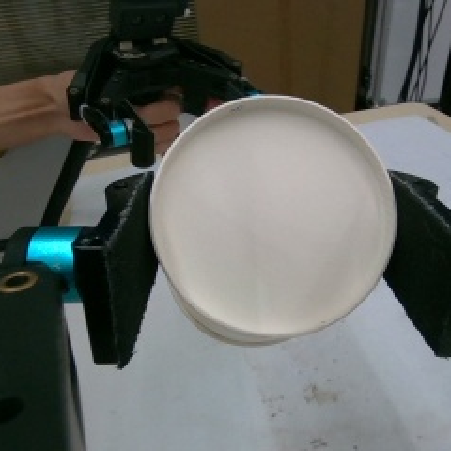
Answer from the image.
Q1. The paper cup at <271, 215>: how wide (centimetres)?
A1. approximately 5.7 cm

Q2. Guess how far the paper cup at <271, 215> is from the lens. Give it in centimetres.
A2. approximately 9.8 cm

